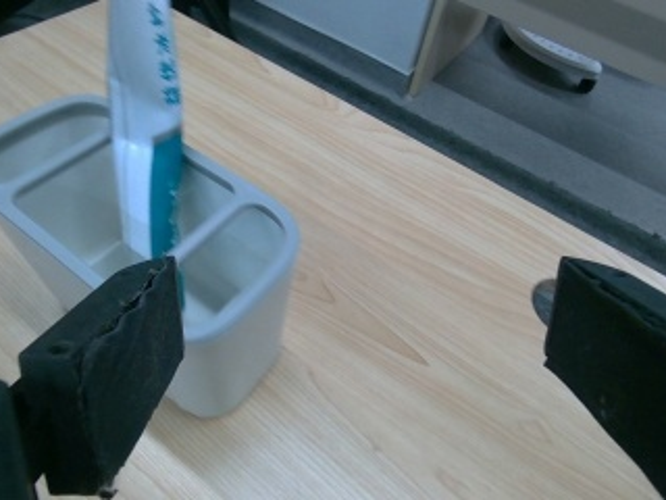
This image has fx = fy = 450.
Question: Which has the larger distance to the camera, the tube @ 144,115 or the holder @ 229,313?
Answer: The tube.

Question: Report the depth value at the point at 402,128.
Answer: 137.7 centimeters.

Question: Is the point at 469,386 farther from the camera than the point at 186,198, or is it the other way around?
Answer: The point at 469,386.

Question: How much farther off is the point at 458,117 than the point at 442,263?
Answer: 110.1 centimeters.

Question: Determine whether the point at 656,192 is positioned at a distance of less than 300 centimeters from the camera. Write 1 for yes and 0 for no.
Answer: 1

